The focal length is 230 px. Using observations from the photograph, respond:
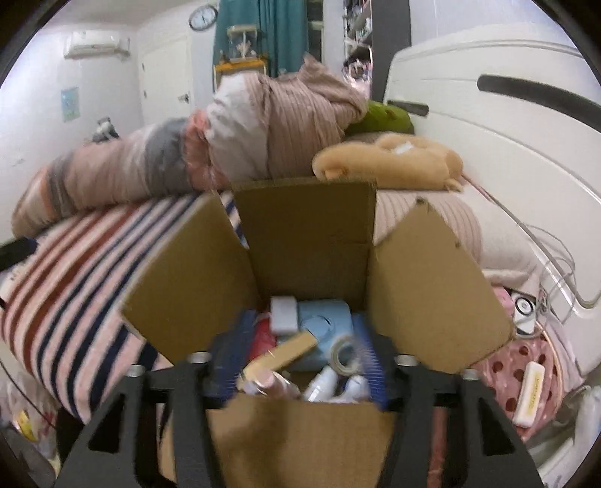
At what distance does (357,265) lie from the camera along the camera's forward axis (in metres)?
0.236

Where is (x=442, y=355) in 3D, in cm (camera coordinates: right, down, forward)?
(8.1, 5.7, 10.5)

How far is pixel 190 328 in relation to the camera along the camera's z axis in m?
0.143

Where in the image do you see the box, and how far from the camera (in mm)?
(304, 240), 225 mm

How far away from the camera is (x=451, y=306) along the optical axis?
0.112 metres

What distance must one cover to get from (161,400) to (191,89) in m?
3.489

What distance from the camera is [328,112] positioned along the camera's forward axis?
522 mm

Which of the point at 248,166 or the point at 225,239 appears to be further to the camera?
the point at 248,166

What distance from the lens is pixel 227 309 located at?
19.8 centimetres

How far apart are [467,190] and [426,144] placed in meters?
0.165

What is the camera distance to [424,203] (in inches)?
6.84

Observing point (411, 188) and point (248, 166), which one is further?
point (248, 166)

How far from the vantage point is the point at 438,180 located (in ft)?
1.245

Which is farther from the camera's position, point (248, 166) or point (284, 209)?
point (248, 166)

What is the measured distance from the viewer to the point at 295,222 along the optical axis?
214mm

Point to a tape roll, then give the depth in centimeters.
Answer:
(344, 355), 21.0 centimeters

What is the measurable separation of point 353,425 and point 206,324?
0.415 ft

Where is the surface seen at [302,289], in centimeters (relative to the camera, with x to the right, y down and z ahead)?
(0.2, 3.9, 26.6)

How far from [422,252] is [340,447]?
13.9cm
